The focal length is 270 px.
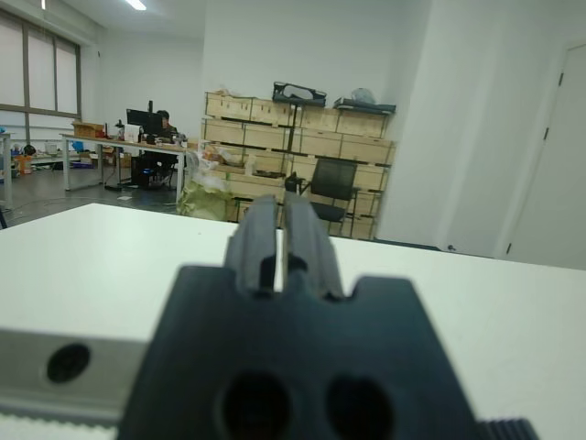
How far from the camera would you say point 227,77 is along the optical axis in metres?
2.866

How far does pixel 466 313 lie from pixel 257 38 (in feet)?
10.283

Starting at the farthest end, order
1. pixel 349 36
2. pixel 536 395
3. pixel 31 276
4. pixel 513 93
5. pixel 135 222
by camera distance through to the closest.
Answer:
pixel 349 36 > pixel 513 93 > pixel 135 222 > pixel 31 276 > pixel 536 395

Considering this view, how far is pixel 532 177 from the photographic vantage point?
2.017m

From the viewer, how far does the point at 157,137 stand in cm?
306.0

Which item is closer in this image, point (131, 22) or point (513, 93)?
point (513, 93)

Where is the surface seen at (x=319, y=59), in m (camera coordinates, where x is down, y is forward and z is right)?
(-1.656, 2.755, 0.432)

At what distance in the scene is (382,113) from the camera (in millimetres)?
2489

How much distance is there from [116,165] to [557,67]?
459.8 cm

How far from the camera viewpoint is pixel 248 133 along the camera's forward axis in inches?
100.68

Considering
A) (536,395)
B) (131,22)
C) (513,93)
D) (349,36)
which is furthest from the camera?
(131,22)

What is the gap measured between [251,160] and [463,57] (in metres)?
1.852

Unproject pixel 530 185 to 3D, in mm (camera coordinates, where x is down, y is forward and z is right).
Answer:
(-272, 2019, 1927)

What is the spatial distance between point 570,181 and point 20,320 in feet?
8.588

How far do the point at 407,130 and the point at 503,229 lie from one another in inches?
44.66

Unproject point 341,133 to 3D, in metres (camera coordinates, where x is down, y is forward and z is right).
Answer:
(-0.794, 2.436, 0.589)

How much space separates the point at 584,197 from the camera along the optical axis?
5.229ft

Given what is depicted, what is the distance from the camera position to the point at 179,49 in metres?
3.600

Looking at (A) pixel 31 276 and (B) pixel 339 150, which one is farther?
(B) pixel 339 150

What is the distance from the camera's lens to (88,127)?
2978mm

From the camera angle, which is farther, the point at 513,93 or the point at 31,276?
the point at 513,93

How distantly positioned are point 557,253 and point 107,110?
5.278 meters

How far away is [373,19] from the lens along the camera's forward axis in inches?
102.91
